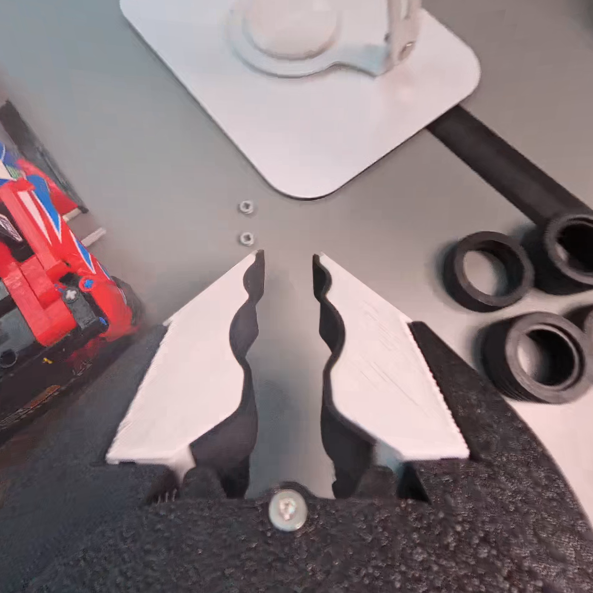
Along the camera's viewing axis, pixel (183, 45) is 23.0 cm out.
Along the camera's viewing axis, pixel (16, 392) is 13.6 cm out.
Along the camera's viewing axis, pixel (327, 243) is 19.8 cm out.
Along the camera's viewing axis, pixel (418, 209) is 20.4 cm out.
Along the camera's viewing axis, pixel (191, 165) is 21.1 cm out.
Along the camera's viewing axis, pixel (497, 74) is 22.9 cm out.
